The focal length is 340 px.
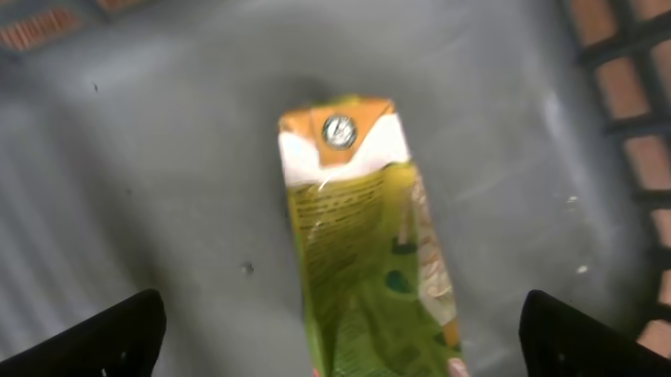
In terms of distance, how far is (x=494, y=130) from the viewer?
16.3cm

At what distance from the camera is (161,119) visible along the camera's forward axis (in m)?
0.149

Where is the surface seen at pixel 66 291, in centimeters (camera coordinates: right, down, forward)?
(-12.0, 4.5, 14.9)

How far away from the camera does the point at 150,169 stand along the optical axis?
0.149 meters

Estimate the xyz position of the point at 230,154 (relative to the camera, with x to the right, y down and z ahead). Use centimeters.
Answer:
(-4.8, -1.6, 15.2)

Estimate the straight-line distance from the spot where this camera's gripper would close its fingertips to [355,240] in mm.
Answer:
24

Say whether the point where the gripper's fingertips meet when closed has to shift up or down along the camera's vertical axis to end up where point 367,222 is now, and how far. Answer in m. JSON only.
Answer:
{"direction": "up", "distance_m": 0.023}

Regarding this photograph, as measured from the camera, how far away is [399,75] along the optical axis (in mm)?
157

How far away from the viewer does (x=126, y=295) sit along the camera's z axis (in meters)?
0.152

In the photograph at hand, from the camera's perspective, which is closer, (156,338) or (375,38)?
(156,338)

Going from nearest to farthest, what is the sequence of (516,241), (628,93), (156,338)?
1. (156,338)
2. (628,93)
3. (516,241)

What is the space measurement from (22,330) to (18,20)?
0.418 ft

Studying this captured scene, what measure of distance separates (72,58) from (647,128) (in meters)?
0.237

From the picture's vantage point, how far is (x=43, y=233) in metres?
0.147

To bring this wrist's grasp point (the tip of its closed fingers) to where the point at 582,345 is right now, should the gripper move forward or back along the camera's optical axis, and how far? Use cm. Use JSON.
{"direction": "back", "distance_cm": 2.9}

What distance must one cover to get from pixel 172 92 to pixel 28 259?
9.6cm

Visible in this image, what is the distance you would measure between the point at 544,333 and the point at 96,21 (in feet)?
0.580

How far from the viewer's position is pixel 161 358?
0.506 ft

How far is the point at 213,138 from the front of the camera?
0.151 meters

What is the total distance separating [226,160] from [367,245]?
3.10 inches

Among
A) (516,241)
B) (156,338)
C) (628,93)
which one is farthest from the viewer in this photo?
(516,241)

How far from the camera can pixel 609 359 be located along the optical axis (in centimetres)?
6.1

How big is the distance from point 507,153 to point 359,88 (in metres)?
0.078

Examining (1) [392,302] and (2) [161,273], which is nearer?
(1) [392,302]

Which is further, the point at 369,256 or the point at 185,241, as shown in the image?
the point at 185,241

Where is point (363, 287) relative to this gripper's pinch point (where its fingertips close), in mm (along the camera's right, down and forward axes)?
(9, -2, 15)

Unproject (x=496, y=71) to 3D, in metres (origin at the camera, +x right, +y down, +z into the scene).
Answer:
(0.075, -0.056, 0.160)
